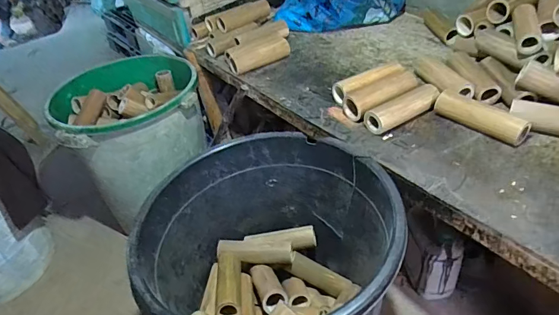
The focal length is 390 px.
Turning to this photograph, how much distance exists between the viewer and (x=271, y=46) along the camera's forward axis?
1.16 metres

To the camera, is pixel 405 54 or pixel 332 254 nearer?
pixel 332 254

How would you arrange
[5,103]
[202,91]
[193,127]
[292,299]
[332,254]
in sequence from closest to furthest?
[292,299], [332,254], [193,127], [202,91], [5,103]

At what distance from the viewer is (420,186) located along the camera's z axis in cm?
71.5

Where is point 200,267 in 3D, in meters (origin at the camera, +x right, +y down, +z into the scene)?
(-0.187, 0.261, 0.928)

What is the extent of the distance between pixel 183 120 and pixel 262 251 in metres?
0.49

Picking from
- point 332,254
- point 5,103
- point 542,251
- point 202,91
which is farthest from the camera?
point 5,103

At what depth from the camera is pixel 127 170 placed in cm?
115.8

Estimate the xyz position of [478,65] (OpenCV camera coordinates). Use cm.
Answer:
(48.9, -22.7, 96.0)

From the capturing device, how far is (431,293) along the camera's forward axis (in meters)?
1.06

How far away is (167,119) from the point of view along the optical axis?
112.6 cm

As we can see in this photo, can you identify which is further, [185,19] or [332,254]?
[185,19]

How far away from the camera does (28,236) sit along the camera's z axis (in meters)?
1.27

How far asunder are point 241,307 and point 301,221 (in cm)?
29.1

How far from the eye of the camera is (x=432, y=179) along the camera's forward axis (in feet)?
2.37

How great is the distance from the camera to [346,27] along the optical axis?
130.9 centimetres

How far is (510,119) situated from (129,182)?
3.302ft

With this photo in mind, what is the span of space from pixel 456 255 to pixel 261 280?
492mm

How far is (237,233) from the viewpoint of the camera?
39.17 inches

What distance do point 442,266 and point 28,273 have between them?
1.30 m

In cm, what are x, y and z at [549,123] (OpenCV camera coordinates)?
(52.5, -6.6, 76.1)

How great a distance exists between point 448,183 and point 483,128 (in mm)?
187
